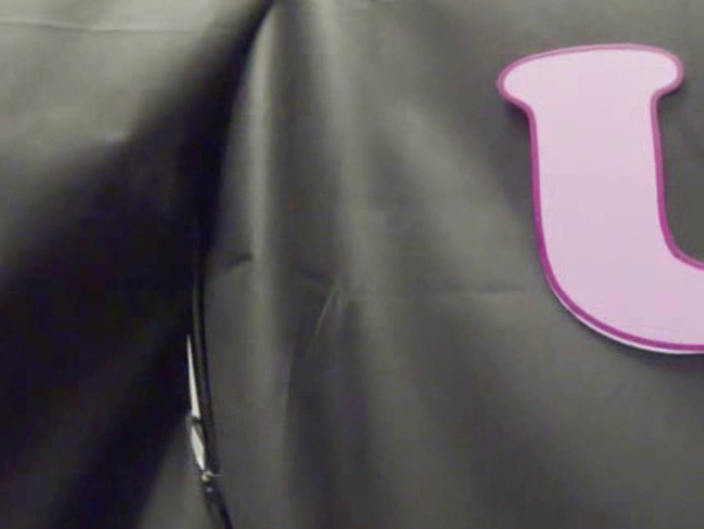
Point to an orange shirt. not in the image
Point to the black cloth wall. [394, 390]
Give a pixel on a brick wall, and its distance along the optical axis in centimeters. not in this picture
